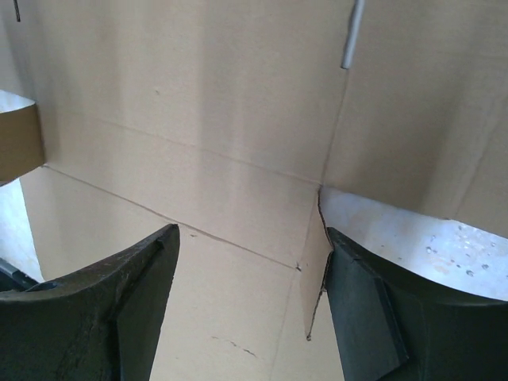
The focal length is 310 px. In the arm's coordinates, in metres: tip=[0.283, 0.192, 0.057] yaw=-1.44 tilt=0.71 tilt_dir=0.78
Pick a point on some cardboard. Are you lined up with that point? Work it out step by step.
Cardboard: at (21, 150)
Where the gripper would land if it went straight down: (282, 205)
Gap right in the image ~ -0.231 m
Gap up in the image ~ 0.014 m
Image right, in the arm's axes = (cos(yaw), sin(yaw)) = (cos(-1.44), sin(-1.44)) = (0.130, -0.991)
Image up, in the arm's axes = (-sin(yaw), cos(yaw)) = (0.991, 0.130)
Move = gap right * image right + gap up * image up = -0.231 * (0.130, -0.991) + 0.014 * (0.991, 0.130) = (-0.016, 0.231) m
New position = tip + move = (0.283, 0.192) + (-0.016, 0.231) = (0.267, 0.423) m
Distance to move = sqrt((-0.016)**2 + 0.231**2) = 0.232 m
Lined up (within 0.02 m)? 0.232 >= 0.02, so no
